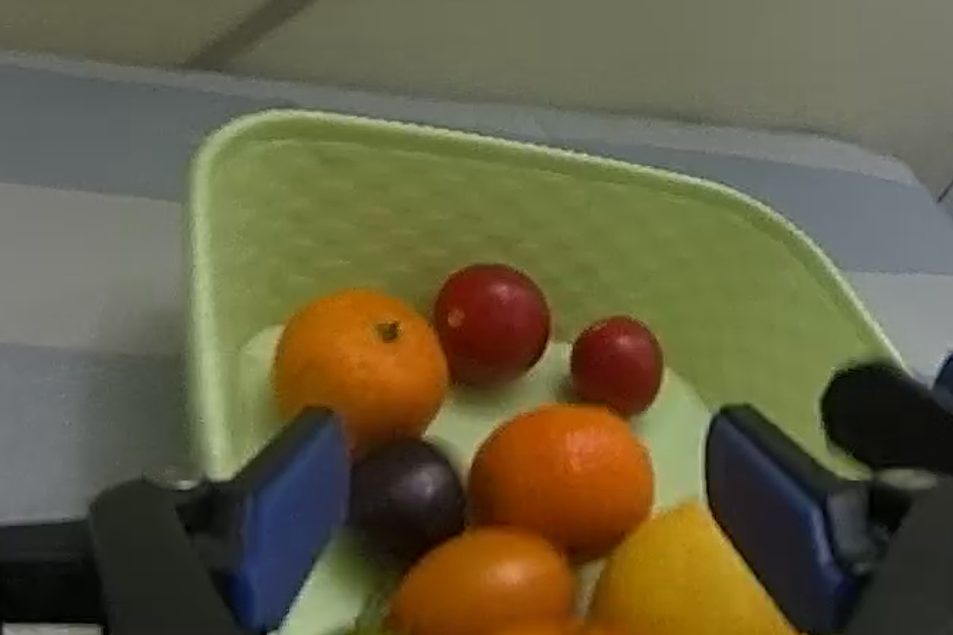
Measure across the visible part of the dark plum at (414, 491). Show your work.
Real size ≈ 2.3 cm
Endpoints: (358, 529), (453, 465)
Size in the image = √((453 − 358)² + (529 − 465)²) = 115 px
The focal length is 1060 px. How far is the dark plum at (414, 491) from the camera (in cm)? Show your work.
Depth = focal length × real size ÷ size in the image = 1060 × 2.3 ÷ 115 = 21.2 cm
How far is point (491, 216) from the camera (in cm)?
26.6
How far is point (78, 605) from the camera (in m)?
0.09
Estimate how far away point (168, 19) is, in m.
0.33
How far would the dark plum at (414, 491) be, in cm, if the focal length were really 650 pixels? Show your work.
Depth = focal length × real size ÷ size in the image = 650 × 2.3 ÷ 115 = 13.0 cm
